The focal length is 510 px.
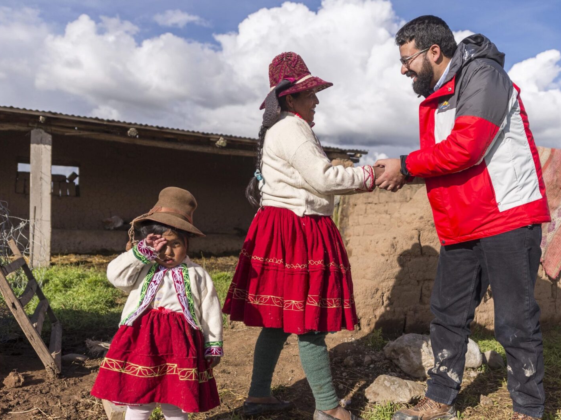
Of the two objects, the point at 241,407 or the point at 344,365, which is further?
the point at 344,365

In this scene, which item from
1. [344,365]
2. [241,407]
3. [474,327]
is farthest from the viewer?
[474,327]

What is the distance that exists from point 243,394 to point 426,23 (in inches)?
97.1

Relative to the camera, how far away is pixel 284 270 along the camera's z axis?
8.40 feet

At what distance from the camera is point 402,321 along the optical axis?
4.29 m

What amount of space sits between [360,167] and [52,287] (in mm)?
5168

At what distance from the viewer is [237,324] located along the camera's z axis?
4.86 metres

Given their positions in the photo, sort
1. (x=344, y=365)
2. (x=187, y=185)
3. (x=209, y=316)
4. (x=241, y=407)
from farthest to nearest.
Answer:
(x=187, y=185) → (x=344, y=365) → (x=241, y=407) → (x=209, y=316)

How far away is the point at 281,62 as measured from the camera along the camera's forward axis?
2672 millimetres

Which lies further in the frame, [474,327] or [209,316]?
[474,327]

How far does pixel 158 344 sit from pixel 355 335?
2345 millimetres

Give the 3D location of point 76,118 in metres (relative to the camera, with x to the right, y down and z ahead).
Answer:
(-3.34, -1.51, 8.62)

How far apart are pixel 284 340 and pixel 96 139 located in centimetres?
999

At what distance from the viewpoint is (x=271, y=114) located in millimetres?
2591

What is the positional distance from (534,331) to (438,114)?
1.22 meters

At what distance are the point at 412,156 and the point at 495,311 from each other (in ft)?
2.98

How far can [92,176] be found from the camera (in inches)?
458

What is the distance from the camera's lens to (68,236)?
1049cm

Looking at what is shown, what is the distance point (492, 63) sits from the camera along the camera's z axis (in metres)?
2.49

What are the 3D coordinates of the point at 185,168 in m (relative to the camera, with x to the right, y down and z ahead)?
(-2.30, -1.01, 12.61)

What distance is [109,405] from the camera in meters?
2.64

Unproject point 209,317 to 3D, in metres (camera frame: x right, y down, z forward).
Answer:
(-0.32, 0.48, 2.31)
